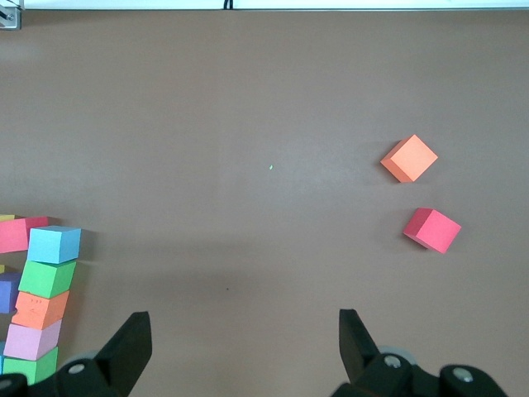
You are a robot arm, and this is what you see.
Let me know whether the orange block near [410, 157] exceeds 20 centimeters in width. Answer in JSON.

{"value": false}

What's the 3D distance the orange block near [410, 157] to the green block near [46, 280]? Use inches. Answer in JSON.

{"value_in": 27.5}

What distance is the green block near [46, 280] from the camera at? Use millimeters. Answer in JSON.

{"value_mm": 580}

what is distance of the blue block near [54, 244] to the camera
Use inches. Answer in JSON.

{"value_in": 22.9}

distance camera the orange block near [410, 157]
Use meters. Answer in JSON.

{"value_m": 0.574}

